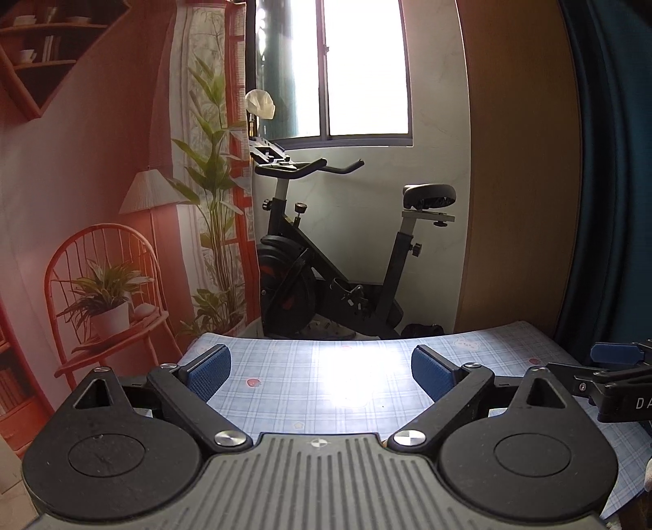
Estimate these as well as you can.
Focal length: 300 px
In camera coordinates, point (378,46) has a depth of fifty-one inches.
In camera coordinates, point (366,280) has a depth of sixty-three inches.
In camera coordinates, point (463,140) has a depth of forty-six inches.
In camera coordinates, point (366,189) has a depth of fifty-seven inches.
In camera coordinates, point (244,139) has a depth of forty-five inches.
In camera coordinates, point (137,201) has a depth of thirty-one inches.
